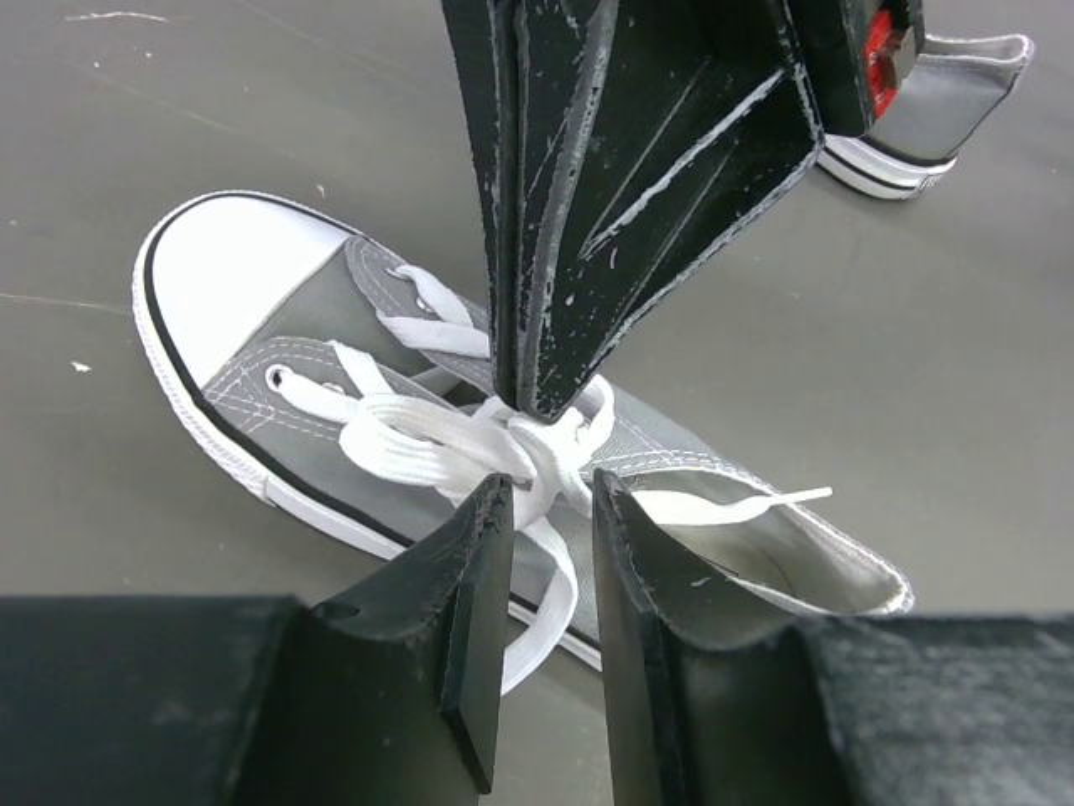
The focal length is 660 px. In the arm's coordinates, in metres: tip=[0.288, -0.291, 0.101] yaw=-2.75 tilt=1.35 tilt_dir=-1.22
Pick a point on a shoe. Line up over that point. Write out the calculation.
Shoe: at (960, 79)
Spot straight below the gripper: (542, 506)
Offset right in the image: about 0.179 m
Offset up in the image: about 0.199 m
Image right, in the arm's axes = (cos(yaw), sin(yaw)) = (cos(-2.75), sin(-2.75)) = (-0.924, -0.382)
Image up, in the arm's axes = (-sin(yaw), cos(yaw)) = (0.382, -0.924)
Move = offset right * image right + offset up * image up = 0.179 * (-0.924, -0.382) + 0.199 * (0.382, -0.924) = (-0.089, -0.252) m
Goal = tip + move = (0.288, -0.291) + (-0.089, -0.252) = (0.199, -0.543) m
Length of the move = sqrt((-0.089)^2 + (-0.252)^2) = 0.267 m
Already lined up (within 0.02 m)? 0.267 >= 0.02, so no
